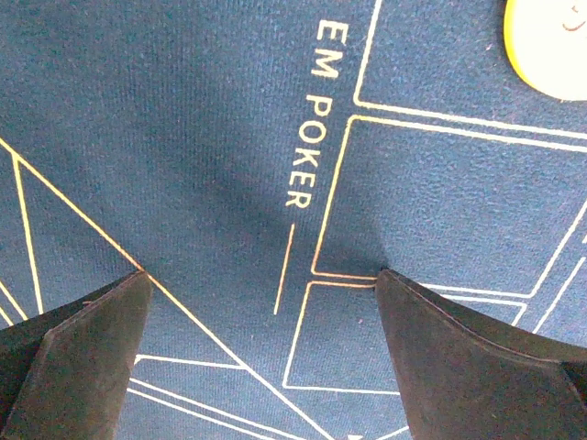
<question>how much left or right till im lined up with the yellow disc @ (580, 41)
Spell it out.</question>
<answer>eight centimetres to the right</answer>
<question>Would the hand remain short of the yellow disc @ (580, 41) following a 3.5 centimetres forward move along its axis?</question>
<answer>no</answer>
